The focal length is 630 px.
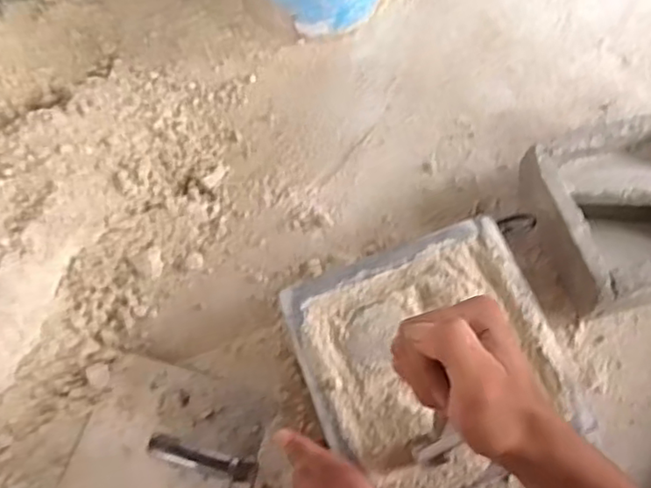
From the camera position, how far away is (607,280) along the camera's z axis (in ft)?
2.10

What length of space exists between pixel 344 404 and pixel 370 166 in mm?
350

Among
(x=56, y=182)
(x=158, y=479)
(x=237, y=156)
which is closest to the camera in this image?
(x=158, y=479)

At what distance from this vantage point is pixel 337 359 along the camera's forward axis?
24.16 inches

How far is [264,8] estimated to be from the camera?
0.98 meters

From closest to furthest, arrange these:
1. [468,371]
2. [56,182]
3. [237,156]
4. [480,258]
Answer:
[468,371], [480,258], [56,182], [237,156]

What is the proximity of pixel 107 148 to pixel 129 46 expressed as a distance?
226 millimetres

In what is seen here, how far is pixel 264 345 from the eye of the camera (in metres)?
0.74

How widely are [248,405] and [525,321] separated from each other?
12.52 inches

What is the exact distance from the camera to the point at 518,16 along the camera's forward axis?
0.89 metres

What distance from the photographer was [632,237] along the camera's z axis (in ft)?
2.39

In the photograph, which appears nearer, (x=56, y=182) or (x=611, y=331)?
(x=611, y=331)

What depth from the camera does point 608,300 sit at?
647mm

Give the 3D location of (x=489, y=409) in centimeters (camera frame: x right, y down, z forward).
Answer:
(8.2, 8.3, 31.0)

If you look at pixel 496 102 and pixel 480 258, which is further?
pixel 496 102

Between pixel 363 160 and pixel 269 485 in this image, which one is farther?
pixel 363 160

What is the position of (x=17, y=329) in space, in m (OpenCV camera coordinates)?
(-0.341, 0.097, 0.765)

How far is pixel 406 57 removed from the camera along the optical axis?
2.943 ft

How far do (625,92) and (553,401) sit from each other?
0.49 metres

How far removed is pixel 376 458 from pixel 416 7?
2.123ft

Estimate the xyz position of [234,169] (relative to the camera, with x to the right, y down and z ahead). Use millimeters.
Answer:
(-119, -100, 873)

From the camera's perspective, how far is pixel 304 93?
0.92m

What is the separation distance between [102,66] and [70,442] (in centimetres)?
53.7
